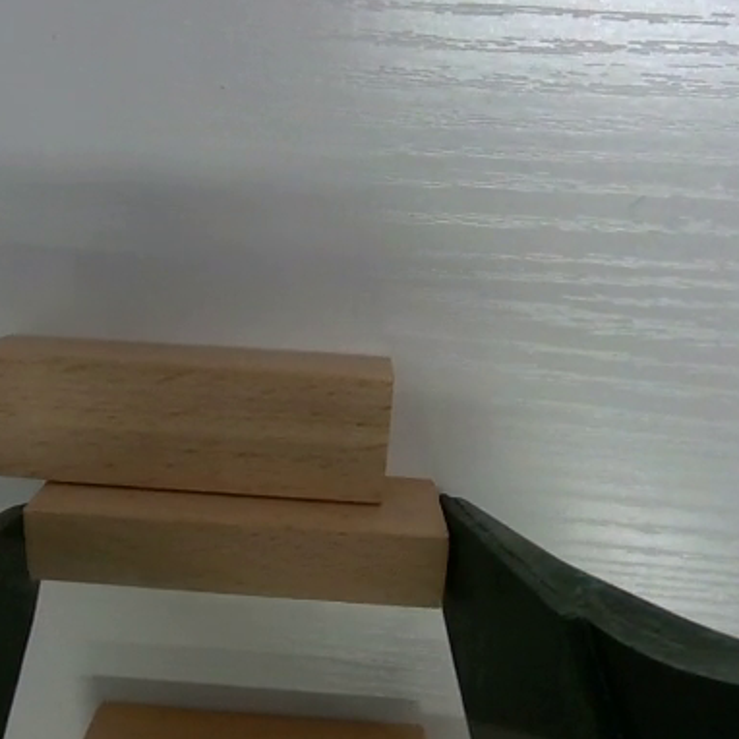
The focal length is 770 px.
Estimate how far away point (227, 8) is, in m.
0.128
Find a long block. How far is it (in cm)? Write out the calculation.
Position in the image: (225, 544)
Edge pixels: (25, 520), (448, 544)
Size in pixels = sqrt((448 - 25)**2 + (544 - 520)**2) = 424 px
Actual size ~ 7.4 cm
Depth = focal length * actual size / size in pixels = 770 * 7.4 / 424 = 13.4 cm
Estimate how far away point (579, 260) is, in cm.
13.6
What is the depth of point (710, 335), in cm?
13.9
